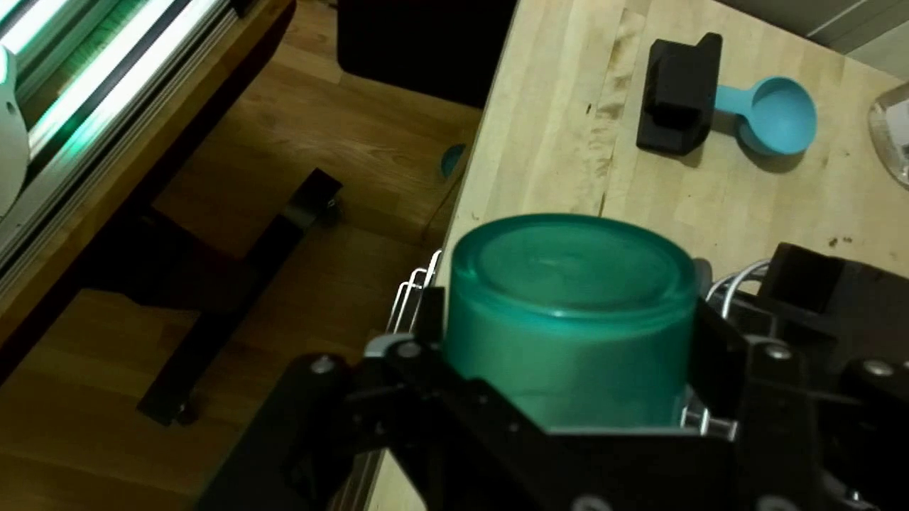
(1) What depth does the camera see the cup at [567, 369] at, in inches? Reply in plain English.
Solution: The depth of the cup at [567, 369] is 5 inches.
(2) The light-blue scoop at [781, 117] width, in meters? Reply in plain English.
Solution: To fit around the light-blue scoop at [781, 117], the fingers should spread 0.08 meters.
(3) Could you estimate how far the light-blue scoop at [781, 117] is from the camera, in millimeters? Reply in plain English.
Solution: The light-blue scoop at [781, 117] lies at roughly 474 millimeters from the camera.
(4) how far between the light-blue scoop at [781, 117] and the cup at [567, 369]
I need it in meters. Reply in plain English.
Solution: The segment joining the light-blue scoop at [781, 117] and the cup at [567, 369] has a length of 0.46 meters.
